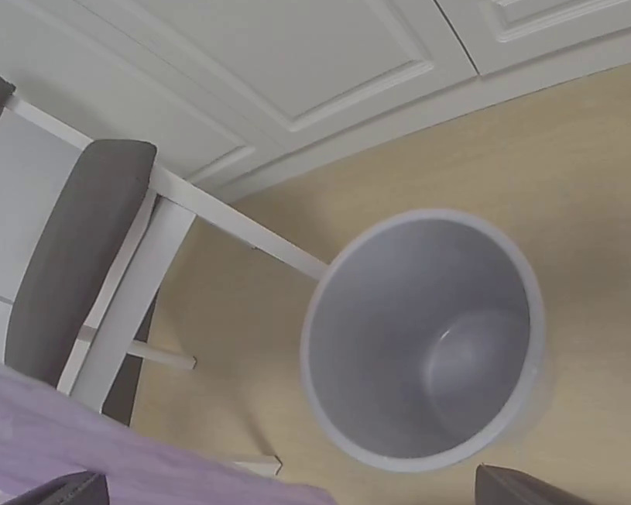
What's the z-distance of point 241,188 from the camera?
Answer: Maybe 996 millimetres.
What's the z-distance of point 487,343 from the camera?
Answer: Maybe 501 millimetres.
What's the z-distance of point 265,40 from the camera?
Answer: Maybe 570 millimetres.
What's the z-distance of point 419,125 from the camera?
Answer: Maybe 723 millimetres.
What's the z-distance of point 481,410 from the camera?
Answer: Maybe 472 millimetres.
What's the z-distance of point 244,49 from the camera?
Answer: Maybe 589 millimetres.
